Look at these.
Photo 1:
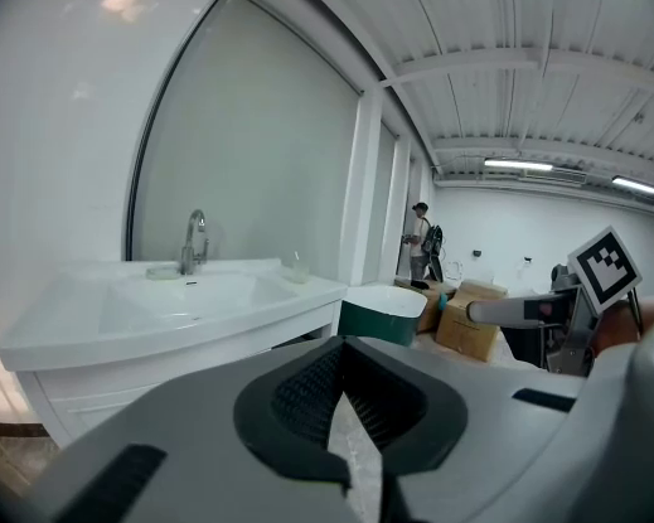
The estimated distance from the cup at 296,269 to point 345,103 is one hundred seventy-four centimetres.
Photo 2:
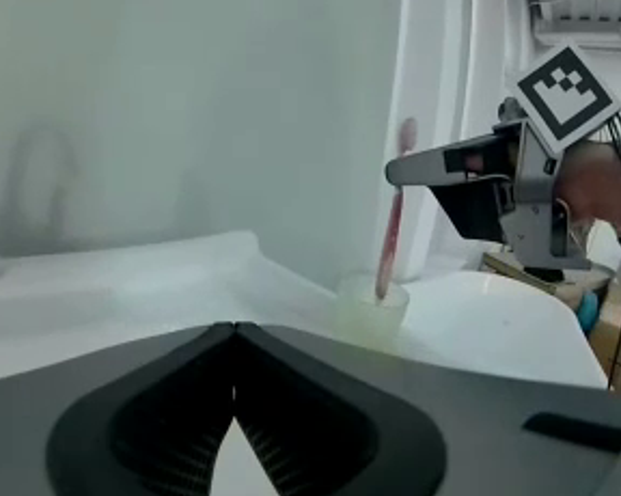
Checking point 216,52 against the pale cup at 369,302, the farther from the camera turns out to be point 216,52.
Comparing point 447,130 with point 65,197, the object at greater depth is point 447,130.
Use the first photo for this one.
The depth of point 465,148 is two hundred forty-nine centimetres.
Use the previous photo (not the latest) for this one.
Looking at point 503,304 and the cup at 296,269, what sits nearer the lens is point 503,304.
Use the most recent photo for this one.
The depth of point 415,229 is one hundred thirty-one centimetres.
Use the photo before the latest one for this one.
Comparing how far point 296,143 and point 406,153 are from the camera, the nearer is point 296,143.
